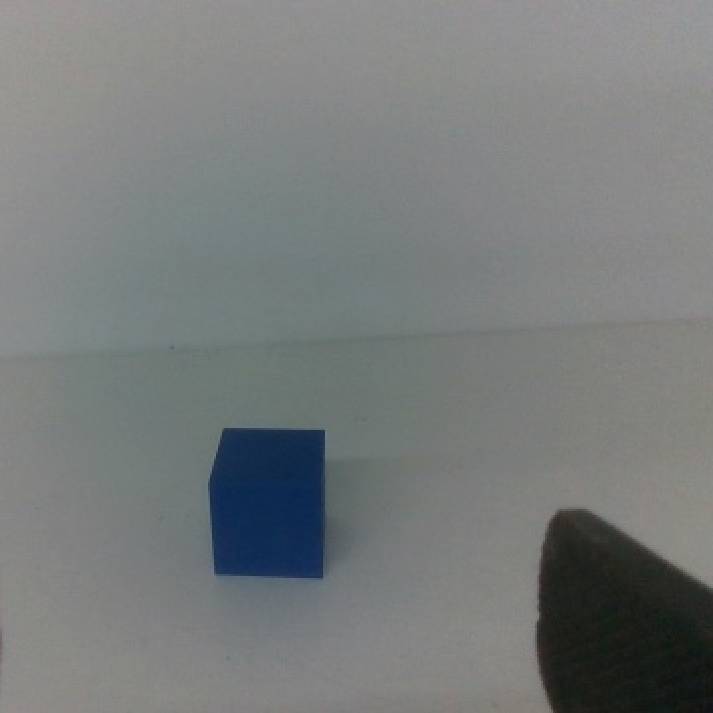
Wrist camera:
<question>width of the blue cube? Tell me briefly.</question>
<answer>The blue cube measures 5.0 centimetres across.</answer>
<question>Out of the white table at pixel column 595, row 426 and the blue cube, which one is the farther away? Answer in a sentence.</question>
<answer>Between the white table and the blue cube, the one lying at greater depth is the white table.</answer>
